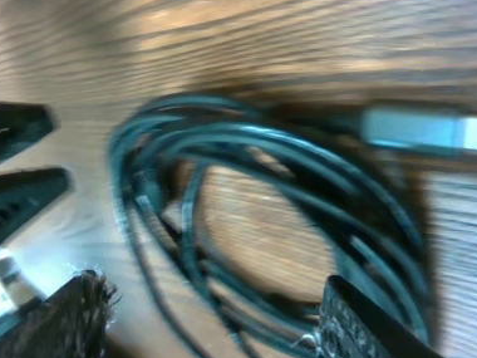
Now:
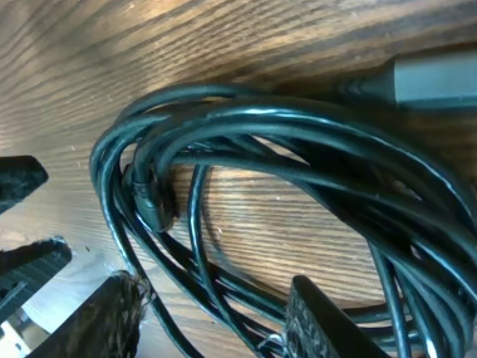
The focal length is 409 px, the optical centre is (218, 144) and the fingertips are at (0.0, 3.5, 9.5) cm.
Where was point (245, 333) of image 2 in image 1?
[220, 311]
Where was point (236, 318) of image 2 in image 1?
[215, 297]
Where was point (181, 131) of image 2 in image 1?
[190, 133]
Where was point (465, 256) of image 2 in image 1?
[405, 271]
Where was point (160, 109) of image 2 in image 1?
[175, 110]
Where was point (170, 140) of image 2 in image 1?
[180, 137]
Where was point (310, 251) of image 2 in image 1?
[286, 248]
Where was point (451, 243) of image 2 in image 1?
[396, 257]
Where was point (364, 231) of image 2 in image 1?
[329, 237]
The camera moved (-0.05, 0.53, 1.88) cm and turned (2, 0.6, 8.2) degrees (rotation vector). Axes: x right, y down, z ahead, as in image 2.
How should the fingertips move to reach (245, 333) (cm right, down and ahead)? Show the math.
Same point in image 1: (220, 311)
Lens distortion: small
Without the rotation = (220, 311) rotated by (-2, -0.6, -8.2) degrees = (241, 326)
Shift in y = 326 - 333 = -7 px, too small to triangulate
Depth ≈ 17.4 cm
Right of the camera = (x - centre x) * depth / focal length = (245 - 218) * 17.4 / 409 = 1.1 cm
Down from the camera = (y - centre y) * depth / focal length = (333 - 144) * 17.4 / 409 = 8.0 cm
Offset = (right, down, depth) - fingertips = (1.1, 8.0, 17.4) - (0.0, 3.5, 9.5) = (1.1, 4.5, 7.9) cm
If I closed now, would that point be between the fingertips? no
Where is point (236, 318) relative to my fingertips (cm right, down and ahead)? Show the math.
Same point in image 1: (215, 297)
Lens distortion: small
Without the rotation = (215, 297) rotated by (-2, -0.6, -8.2) degrees = (234, 313)
Shift in y = 313 - 318 = -5 px, too small to triangulate
Depth ≈ 17.5 cm
Right of the camera = (x - centre x) * depth / focal length = (236 - 218) * 17.5 / 409 = 0.8 cm
Down from the camera = (y - centre y) * depth / focal length = (318 - 144) * 17.5 / 409 = 7.4 cm
Offset = (right, down, depth) - fingertips = (0.8, 7.4, 17.5) - (0.0, 3.5, 9.5) = (0.8, 3.9, 8.0) cm
If I closed now, would that point be between the fingertips? no
